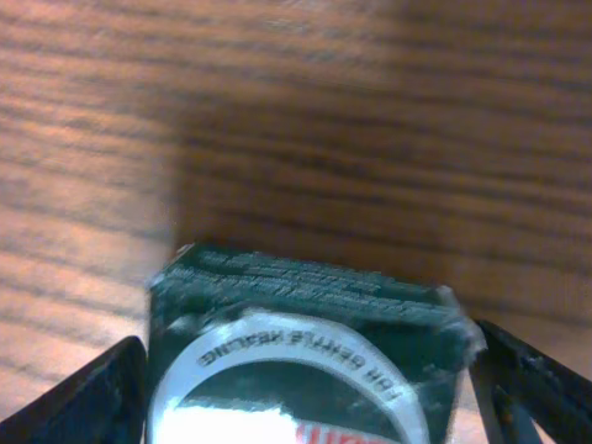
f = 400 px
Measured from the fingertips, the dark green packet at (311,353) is 2.5 centimeters away.
